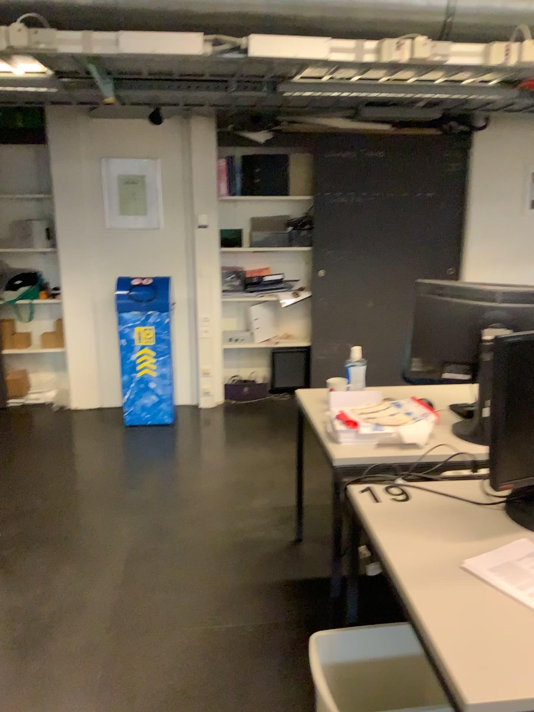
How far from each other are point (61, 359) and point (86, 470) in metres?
1.41

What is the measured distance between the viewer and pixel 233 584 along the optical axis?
245 cm

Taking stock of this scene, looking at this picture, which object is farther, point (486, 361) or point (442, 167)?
point (442, 167)

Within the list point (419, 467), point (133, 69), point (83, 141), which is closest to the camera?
point (419, 467)

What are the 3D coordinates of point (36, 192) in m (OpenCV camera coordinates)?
(-1.77, -1.24, 4.52)

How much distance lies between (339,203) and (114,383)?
2.31 metres

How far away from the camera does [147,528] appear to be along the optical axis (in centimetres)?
290

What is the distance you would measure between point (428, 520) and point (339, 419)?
2.16ft

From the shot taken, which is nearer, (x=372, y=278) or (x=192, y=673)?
(x=192, y=673)

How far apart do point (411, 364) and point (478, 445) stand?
15.8 inches

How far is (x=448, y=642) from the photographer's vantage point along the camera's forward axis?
41.9 inches

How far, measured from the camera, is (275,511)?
3072 mm

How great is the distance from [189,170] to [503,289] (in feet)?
9.62

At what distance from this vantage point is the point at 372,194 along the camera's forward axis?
4.69 metres

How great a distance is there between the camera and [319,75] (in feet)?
9.64

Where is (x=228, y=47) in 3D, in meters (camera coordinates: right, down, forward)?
(-0.17, -1.29, 2.50)

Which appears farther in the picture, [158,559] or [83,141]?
[83,141]

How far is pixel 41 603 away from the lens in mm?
2334

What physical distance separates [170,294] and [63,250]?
33.6 inches

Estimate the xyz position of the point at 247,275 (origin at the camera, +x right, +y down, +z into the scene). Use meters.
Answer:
(-0.17, -0.64, 4.83)

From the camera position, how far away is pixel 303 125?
425cm

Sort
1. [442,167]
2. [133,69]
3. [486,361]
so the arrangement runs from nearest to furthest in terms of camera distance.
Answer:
[486,361] → [133,69] → [442,167]

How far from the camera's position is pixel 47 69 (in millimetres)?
2732
